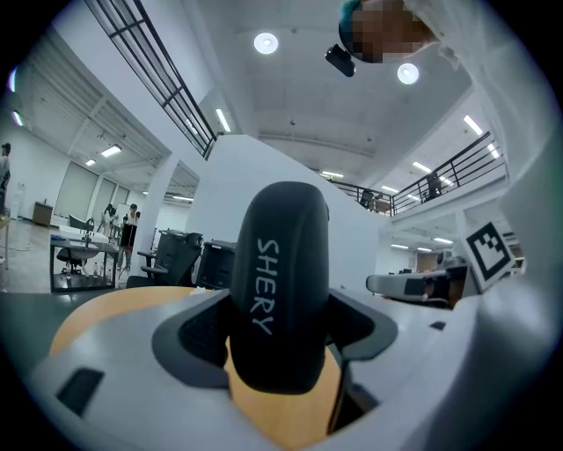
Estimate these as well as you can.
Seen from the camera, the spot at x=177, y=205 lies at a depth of 447 centimeters.
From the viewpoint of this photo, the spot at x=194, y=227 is 227 centimeters away.
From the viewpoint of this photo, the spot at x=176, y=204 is 447 centimeters away.
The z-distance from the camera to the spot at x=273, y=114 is 438 centimeters.
